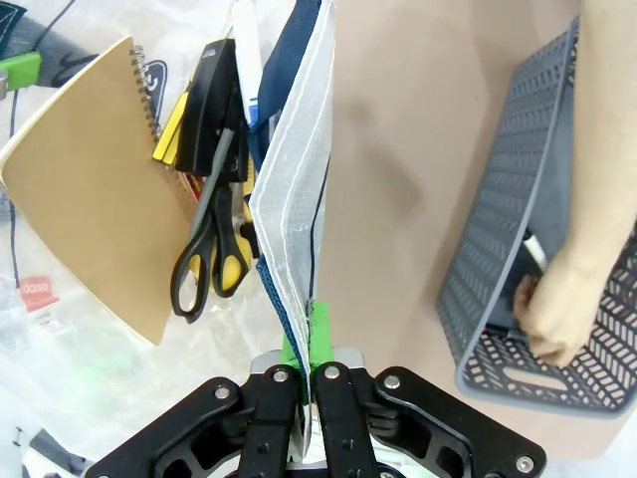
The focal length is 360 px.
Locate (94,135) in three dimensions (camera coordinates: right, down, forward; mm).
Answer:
(-136, -67, 182)

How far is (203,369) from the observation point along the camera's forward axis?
394mm

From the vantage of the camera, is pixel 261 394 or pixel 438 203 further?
pixel 438 203

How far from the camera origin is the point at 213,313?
1.202 feet

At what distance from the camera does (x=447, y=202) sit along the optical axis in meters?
0.340

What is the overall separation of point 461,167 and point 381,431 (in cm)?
29.5

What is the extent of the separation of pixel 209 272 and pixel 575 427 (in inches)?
21.40

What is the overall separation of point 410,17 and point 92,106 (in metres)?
0.302

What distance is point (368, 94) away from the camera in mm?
326

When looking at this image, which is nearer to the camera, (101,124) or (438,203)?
(101,124)

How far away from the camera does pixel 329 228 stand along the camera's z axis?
0.353 meters

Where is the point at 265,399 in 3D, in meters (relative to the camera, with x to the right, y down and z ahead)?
(-0.015, 0.044, 0.095)

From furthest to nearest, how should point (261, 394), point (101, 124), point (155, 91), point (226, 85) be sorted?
point (155, 91)
point (226, 85)
point (101, 124)
point (261, 394)

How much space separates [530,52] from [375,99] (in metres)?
0.187

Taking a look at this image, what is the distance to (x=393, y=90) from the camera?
12.70 inches

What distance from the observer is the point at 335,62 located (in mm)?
321

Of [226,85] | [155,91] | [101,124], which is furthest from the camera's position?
[155,91]

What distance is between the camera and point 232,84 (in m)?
0.246

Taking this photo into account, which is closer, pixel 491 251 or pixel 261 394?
pixel 261 394

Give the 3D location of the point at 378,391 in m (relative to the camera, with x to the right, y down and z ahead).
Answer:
(0.017, 0.042, 0.096)

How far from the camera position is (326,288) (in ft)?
1.198

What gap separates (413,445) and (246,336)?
0.305 m

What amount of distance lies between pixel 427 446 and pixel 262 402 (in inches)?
1.90
